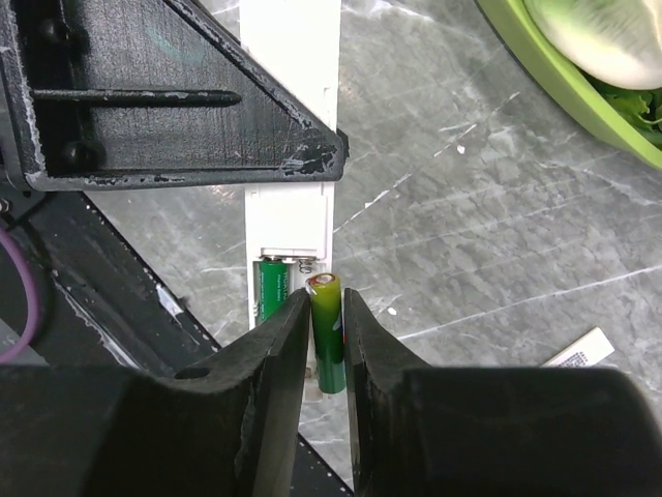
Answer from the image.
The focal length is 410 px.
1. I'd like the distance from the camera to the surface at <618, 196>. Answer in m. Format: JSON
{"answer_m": 0.333}
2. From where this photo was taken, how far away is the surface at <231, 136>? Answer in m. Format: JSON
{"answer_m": 0.117}
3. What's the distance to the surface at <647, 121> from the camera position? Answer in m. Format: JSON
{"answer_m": 0.250}
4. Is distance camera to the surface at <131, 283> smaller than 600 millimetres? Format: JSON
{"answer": true}
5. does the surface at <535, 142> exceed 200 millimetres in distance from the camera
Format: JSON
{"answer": true}
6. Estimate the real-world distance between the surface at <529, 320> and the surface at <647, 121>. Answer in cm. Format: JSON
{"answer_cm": 17.6}
